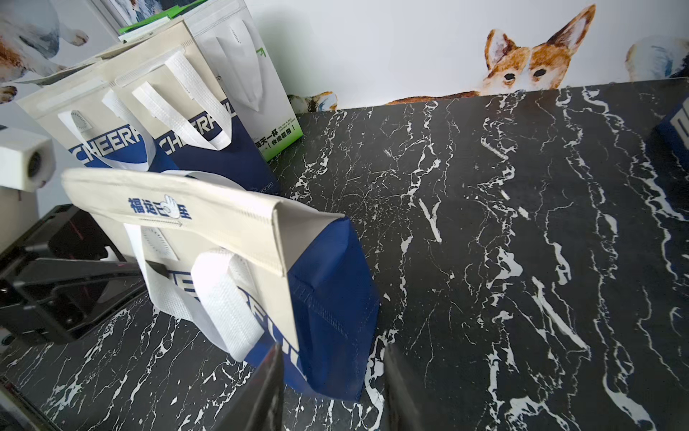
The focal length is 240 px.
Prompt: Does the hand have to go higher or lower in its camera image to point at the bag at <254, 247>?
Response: up

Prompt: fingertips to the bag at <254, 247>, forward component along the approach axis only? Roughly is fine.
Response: 4 cm

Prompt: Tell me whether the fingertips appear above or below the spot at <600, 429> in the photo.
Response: above

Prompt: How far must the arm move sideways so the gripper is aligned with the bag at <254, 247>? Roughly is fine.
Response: left: 4 cm

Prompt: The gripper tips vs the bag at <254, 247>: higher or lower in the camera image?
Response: lower

